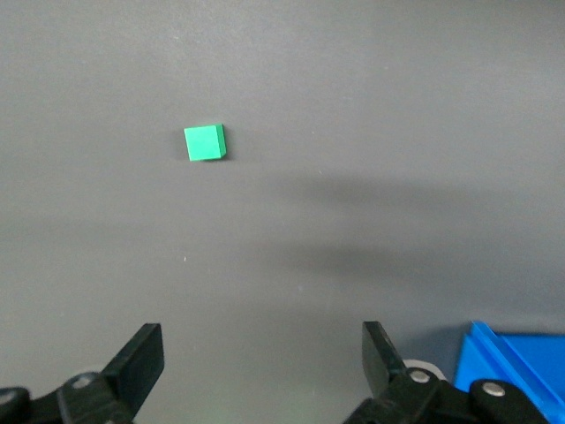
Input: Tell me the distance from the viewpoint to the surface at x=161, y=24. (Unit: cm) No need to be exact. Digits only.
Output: 37
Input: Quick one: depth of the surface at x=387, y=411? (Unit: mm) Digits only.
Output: 83
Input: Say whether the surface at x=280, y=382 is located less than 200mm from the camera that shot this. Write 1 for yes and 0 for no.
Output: 0
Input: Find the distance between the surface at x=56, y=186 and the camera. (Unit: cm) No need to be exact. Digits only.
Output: 43
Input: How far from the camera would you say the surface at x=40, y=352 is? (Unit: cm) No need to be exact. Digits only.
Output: 50
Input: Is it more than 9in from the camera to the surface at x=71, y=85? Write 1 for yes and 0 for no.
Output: 1
